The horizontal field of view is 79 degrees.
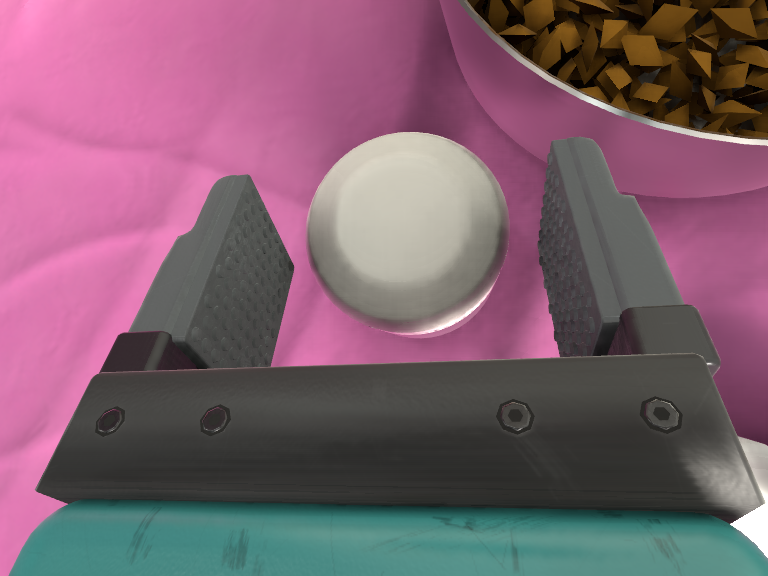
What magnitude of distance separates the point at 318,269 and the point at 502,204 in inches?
2.22

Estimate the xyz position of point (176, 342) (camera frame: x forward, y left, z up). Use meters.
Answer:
(0.090, 0.041, -0.011)

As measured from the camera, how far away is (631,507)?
0.054 meters

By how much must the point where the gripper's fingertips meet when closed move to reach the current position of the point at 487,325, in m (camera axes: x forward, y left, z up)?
(0.051, -0.035, -0.036)

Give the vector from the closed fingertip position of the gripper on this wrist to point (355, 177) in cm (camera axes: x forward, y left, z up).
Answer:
(0.4, 1.3, 1.1)

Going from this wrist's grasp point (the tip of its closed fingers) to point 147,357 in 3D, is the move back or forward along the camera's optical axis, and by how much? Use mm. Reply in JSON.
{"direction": "back", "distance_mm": 44}

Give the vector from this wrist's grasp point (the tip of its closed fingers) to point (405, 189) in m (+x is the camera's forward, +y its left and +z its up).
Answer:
(0.001, -0.001, 0.007)

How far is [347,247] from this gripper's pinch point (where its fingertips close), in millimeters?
18

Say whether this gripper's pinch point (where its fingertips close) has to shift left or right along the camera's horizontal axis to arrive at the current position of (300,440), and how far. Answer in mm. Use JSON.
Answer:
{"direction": "left", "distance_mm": 17}

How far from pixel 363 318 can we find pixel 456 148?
56mm

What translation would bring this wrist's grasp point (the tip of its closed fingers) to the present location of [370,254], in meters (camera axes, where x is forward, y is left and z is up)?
(0.000, 0.009, -0.012)

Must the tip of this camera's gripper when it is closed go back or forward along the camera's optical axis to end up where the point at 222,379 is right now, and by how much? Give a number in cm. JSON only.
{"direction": "back", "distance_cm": 5.6}

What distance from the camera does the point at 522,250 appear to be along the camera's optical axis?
18.2 cm

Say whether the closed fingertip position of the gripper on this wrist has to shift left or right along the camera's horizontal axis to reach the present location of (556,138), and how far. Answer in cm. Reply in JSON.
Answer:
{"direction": "right", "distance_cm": 5.2}

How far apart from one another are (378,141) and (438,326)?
0.189 feet

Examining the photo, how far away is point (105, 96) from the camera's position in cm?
22.8

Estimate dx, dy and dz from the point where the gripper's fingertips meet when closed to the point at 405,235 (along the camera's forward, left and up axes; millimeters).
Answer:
(-1, -1, -6)

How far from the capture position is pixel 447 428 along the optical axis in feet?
0.203

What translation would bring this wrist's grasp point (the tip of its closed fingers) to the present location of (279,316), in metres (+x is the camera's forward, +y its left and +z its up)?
(0.006, 0.036, -0.029)

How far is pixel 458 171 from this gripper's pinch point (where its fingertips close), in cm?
2.0
